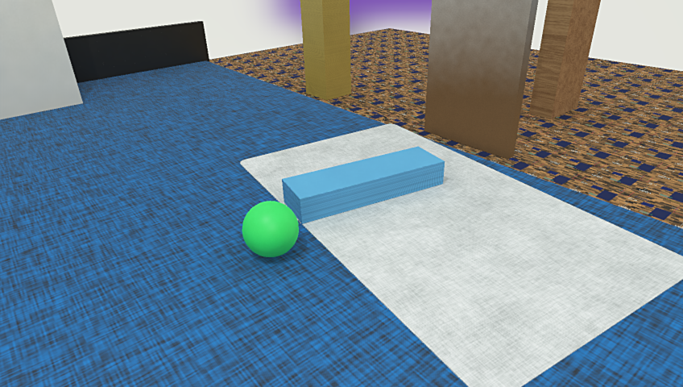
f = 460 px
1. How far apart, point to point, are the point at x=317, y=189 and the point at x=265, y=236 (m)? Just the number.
0.129
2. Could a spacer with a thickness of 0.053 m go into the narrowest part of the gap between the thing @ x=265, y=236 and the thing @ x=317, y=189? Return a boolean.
False
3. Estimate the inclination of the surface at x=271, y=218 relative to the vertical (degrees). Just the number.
53
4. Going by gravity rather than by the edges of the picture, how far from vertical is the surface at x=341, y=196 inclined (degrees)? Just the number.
0
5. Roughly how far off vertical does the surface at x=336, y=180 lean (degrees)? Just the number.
90
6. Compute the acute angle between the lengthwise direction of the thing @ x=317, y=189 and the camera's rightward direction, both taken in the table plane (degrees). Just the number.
27
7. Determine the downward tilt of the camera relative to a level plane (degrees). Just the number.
28
